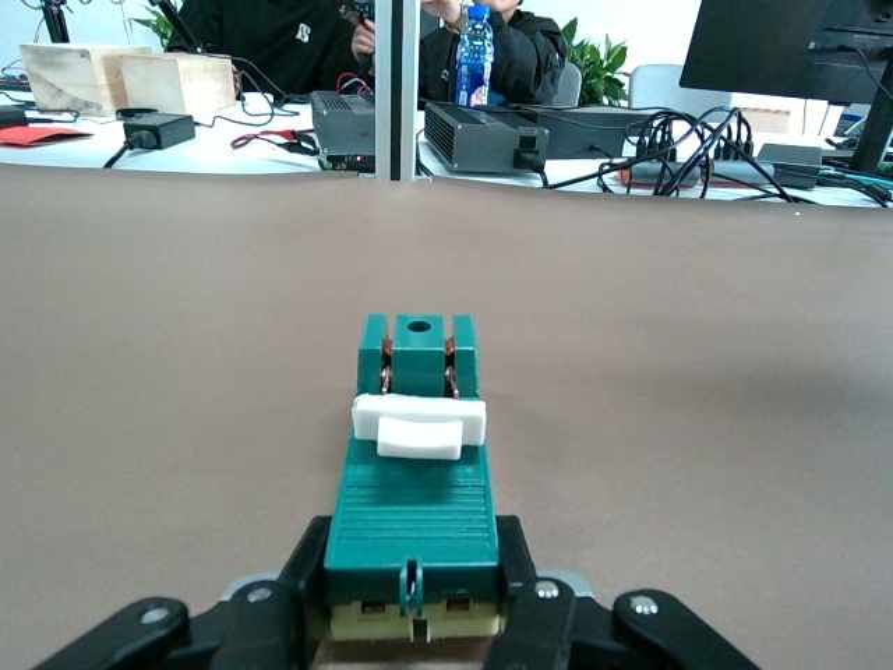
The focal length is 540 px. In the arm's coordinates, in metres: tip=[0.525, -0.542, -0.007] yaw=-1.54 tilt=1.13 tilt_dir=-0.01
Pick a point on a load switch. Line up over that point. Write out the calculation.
Load switch: at (419, 438)
Going straight down, the gripper lands at: (417, 545)
Error right in the picture ≈ 0.000 m
Error up in the picture ≈ 0.003 m
Picture right, in the arm's axes = (cos(yaw), sin(yaw)) = (cos(-1.54), sin(-1.54)) = (0.031, -1.000)
Picture up, in the arm's axes = (-sin(yaw), cos(yaw)) = (1.000, 0.031)
Move = error right × picture right + error up × picture up = 0.000 × (0.031, -1.000) + 0.003 × (1.000, 0.031) = (0.003, 0.000) m
Goal = tip + move = (0.525, -0.542) + (0.003, 0.000) = (0.528, -0.542) m
Distance to move = √(0.003² + 0.000²) = 0.003 m
Lined up already (within 0.02 m)? 0.003 < 0.02, so yes
